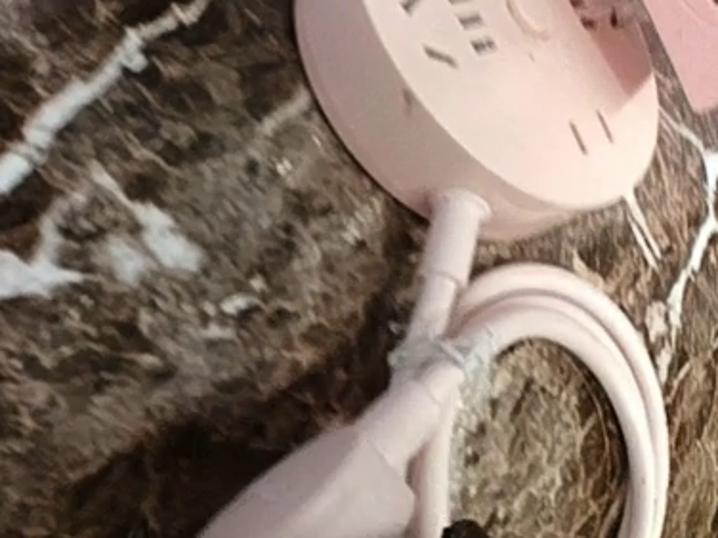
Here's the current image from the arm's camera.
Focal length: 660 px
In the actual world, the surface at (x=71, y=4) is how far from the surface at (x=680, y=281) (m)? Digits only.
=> 0.197
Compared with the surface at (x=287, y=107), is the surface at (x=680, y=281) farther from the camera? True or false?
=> True.
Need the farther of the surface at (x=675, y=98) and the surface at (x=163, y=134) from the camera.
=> surface at (x=675, y=98)
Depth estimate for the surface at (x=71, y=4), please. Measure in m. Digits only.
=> 0.120
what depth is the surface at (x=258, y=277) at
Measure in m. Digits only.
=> 0.129
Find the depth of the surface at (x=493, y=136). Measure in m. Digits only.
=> 0.131
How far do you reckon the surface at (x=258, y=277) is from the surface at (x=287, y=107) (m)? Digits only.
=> 0.039
